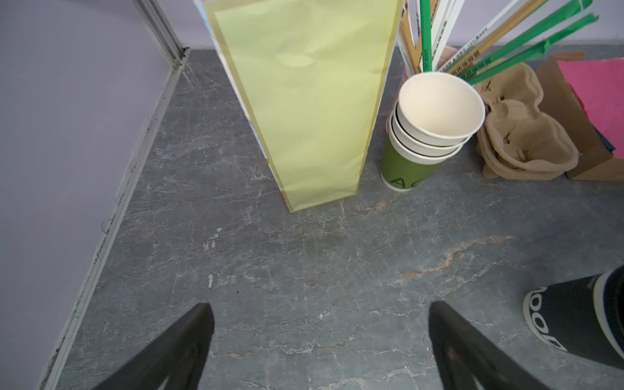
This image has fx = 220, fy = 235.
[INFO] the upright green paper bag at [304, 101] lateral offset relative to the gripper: 0.7 centimeters left.
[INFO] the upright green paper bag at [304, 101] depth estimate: 16.7 centimeters.
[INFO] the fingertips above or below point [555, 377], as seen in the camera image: Above.
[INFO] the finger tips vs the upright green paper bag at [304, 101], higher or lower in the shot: Lower.
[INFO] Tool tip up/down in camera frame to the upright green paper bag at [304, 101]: Up.
